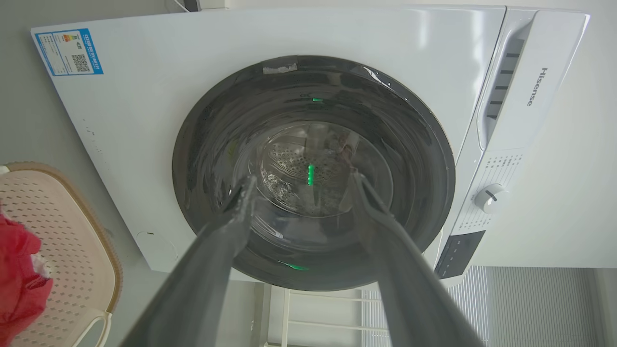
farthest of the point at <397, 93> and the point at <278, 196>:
the point at <278, 196>
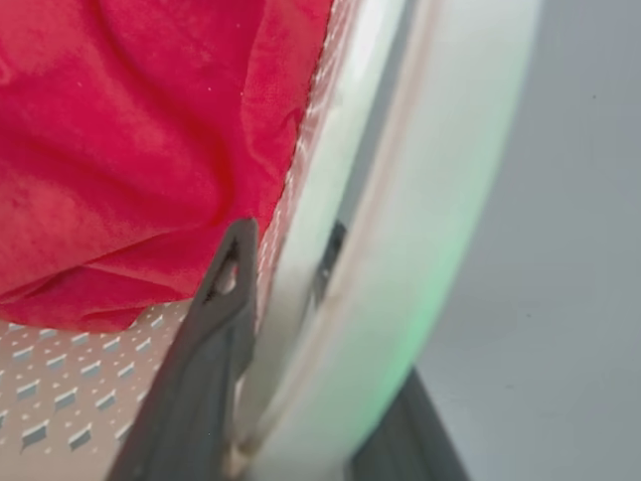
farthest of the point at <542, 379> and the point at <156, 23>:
the point at <542, 379>
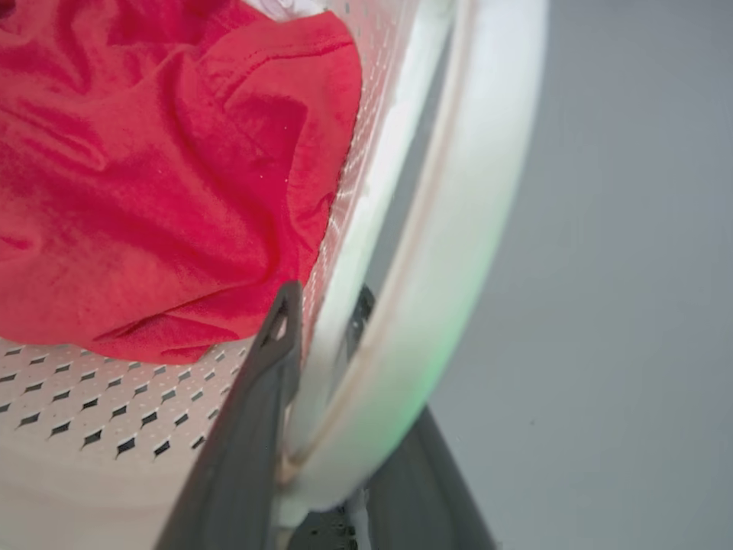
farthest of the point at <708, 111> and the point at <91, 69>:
the point at <708, 111>
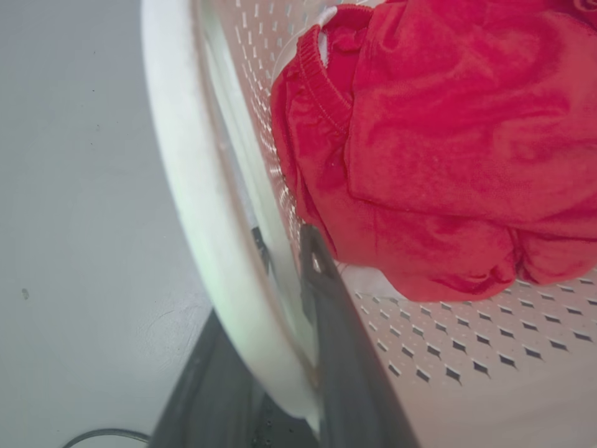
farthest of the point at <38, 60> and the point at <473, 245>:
the point at <38, 60>
